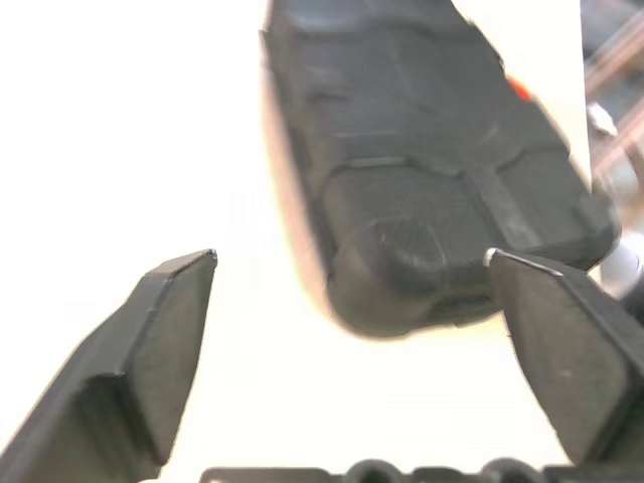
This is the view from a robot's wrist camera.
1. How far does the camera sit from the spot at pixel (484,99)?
~224 millimetres
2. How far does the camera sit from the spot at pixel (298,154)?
~204 millimetres
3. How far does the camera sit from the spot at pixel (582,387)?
~68 millimetres
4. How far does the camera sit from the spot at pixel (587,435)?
~66 millimetres
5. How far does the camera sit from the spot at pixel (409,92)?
~216 millimetres
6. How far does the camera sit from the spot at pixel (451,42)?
~248 millimetres
